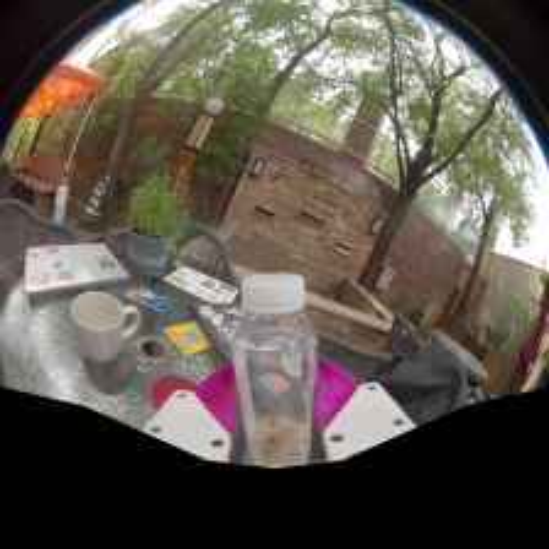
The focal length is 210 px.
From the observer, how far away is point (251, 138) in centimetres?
225.0

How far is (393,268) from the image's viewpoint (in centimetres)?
352.2

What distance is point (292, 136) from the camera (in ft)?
8.599

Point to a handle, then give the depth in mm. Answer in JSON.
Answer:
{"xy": [136, 319], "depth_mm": 297}

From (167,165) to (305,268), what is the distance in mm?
2409

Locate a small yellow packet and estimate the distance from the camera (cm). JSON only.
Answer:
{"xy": [187, 336], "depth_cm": 40.1}

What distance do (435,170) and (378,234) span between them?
1594 millimetres

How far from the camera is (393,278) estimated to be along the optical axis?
3589 millimetres

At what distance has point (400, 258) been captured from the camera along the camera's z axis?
3.477 metres

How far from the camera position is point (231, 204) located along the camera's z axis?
9.385 ft

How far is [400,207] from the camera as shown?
9.694 ft

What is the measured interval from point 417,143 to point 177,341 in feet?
13.281

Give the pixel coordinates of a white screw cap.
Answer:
(273,295)

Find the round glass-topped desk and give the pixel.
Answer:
[50,344]

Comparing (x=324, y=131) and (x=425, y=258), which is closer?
(x=324, y=131)

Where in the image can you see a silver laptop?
(74, 265)

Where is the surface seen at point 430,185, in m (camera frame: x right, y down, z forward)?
(2.993, -1.712, 3.052)

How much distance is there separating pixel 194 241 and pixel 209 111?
5.871 feet

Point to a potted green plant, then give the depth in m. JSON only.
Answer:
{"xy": [155, 216], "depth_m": 0.489}

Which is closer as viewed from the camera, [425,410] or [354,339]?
[425,410]

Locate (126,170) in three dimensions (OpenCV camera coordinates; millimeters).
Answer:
(-2106, -1449, 2175)

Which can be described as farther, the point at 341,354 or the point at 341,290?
the point at 341,290

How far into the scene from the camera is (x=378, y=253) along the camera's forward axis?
126.54 inches
